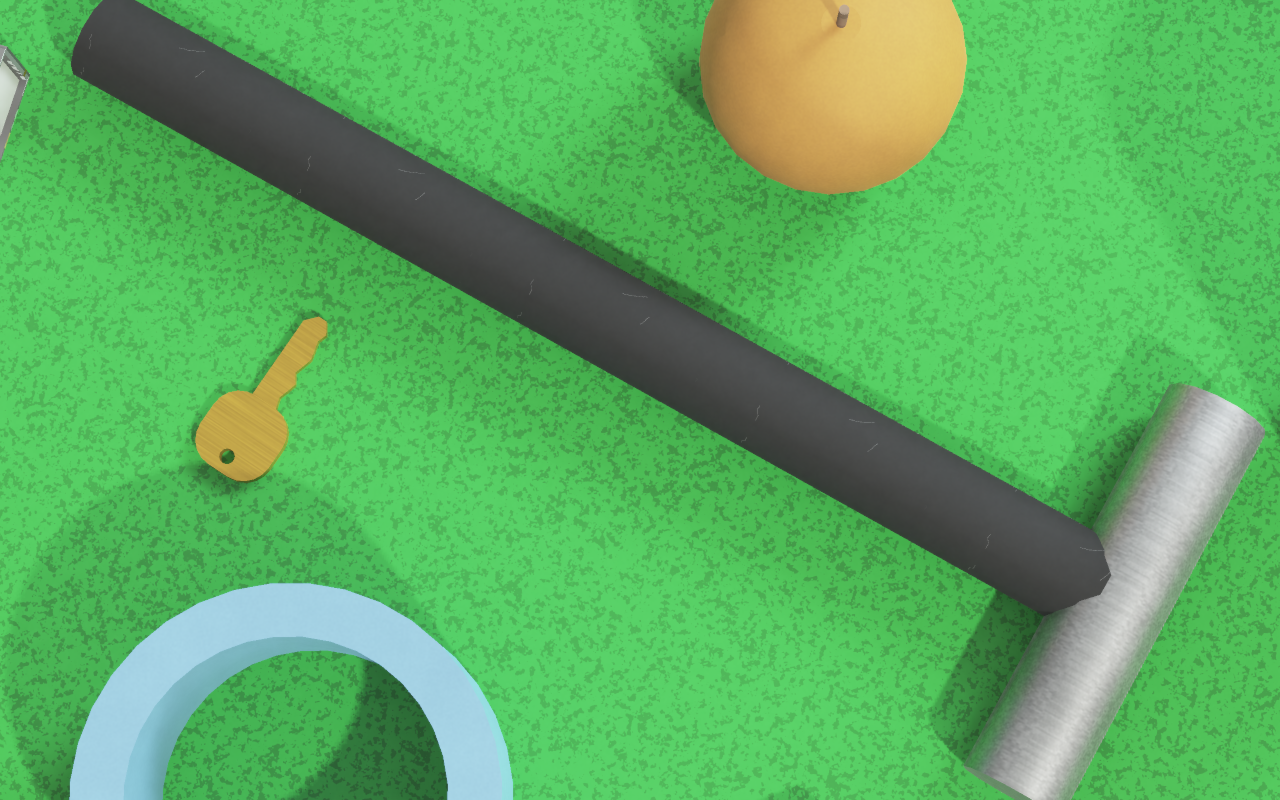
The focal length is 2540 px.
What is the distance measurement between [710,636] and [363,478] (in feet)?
0.321

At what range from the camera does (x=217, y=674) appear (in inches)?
24.79

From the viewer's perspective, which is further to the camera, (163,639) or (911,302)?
(911,302)

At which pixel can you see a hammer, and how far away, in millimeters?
(746,393), 632 millimeters

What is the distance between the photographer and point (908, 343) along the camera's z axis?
25.96 inches

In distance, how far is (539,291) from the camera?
63.7 centimetres

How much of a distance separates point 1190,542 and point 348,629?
0.207 metres

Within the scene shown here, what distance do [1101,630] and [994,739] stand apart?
0.122 feet

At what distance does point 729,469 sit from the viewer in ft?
2.146

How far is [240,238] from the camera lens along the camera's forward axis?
2.181ft

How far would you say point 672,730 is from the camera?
64.3cm

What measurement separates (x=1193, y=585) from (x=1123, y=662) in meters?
0.040

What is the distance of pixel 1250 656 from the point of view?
2.118 feet

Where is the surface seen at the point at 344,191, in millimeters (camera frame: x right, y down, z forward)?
(-75, -53, 642)

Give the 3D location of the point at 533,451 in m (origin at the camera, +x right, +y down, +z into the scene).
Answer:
(-0.027, 0.013, 0.655)

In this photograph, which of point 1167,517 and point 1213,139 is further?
point 1213,139

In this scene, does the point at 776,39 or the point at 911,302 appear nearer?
the point at 776,39

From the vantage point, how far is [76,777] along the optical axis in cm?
59.4
